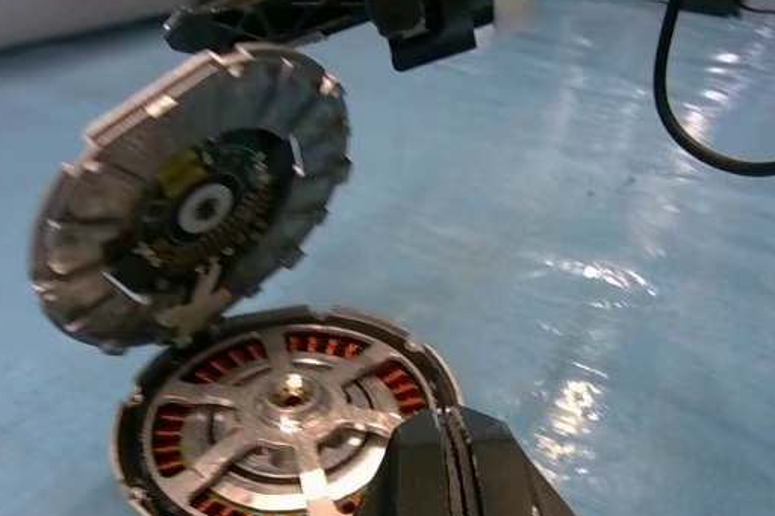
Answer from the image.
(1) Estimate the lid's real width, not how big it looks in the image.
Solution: 94 mm.
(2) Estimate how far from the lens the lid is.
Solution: 154 mm.
